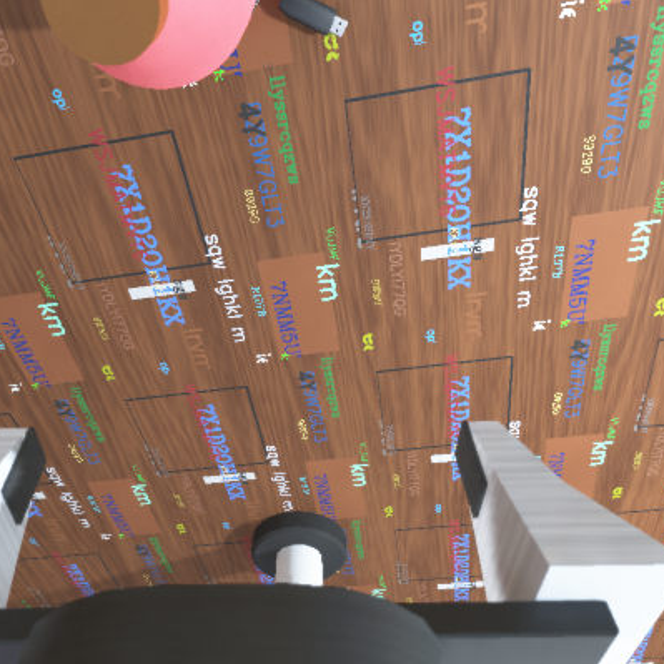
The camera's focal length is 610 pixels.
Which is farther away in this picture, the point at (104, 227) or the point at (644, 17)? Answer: the point at (104, 227)
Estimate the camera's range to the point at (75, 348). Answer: approximately 43.3 centimetres
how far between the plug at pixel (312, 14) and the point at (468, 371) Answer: approximately 26.6 centimetres
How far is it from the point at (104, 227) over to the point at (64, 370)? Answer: approximately 13.2 centimetres
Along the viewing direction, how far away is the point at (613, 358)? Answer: approximately 45.2 centimetres
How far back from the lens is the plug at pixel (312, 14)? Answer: approximately 30.3 centimetres
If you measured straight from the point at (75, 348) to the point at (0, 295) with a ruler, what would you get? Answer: approximately 6.2 centimetres
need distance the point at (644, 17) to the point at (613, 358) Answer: approximately 22.6 centimetres
